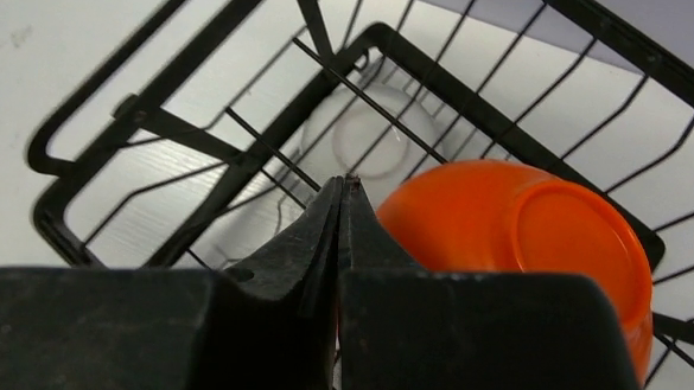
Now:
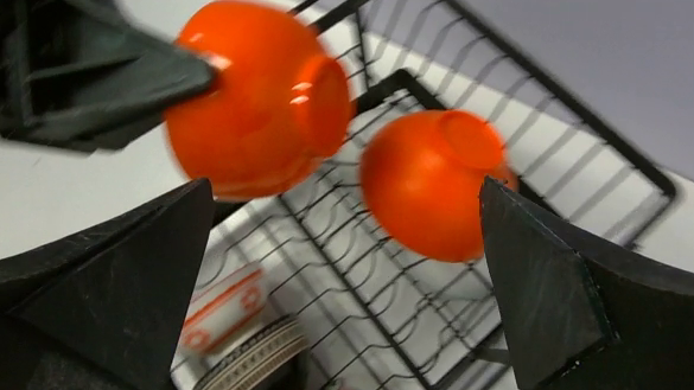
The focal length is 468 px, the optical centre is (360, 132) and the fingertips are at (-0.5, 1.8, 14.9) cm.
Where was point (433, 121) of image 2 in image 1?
[508, 206]
